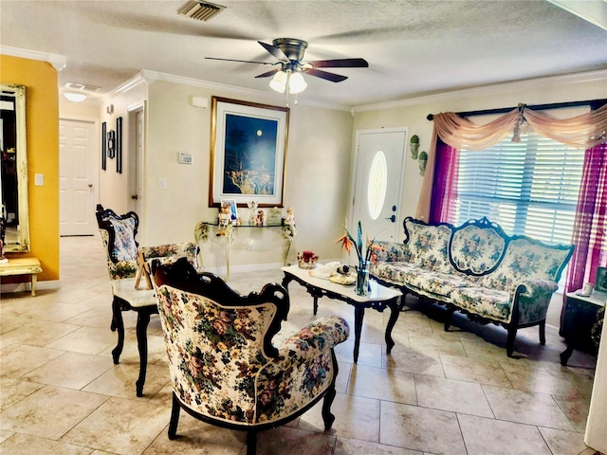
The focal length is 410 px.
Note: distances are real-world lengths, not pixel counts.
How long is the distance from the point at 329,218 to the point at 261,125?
1.79m

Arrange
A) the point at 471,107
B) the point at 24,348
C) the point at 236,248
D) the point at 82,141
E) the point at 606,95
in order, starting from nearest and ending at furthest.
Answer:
the point at 24,348 < the point at 606,95 < the point at 471,107 < the point at 236,248 < the point at 82,141

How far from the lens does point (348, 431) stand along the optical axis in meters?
2.29

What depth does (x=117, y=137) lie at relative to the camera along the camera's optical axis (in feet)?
20.5

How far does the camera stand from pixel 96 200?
25.0 ft

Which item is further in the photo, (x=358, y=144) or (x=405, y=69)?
(x=358, y=144)

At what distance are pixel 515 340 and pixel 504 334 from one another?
0.14 m

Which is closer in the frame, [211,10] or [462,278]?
[211,10]

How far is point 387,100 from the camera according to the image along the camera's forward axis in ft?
18.4

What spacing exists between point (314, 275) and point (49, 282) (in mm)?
2932

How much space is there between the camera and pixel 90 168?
24.8 ft

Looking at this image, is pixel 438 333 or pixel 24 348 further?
pixel 438 333

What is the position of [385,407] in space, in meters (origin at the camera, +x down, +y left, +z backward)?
(1.11, -0.50, -2.55)

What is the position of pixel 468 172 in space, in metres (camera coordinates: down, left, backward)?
(-0.64, -1.90, -4.79)

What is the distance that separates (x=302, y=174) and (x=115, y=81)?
2773 millimetres

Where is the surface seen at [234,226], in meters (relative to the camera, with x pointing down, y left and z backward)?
(-0.02, 0.87, -5.27)

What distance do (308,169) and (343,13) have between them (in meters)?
3.47

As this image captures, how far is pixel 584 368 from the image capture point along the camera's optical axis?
324 cm

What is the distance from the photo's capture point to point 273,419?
1905mm

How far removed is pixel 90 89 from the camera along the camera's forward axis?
6.30 m

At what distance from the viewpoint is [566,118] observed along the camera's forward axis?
384cm

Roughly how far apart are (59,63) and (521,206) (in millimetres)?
4926

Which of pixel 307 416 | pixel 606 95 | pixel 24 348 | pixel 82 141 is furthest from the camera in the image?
pixel 82 141
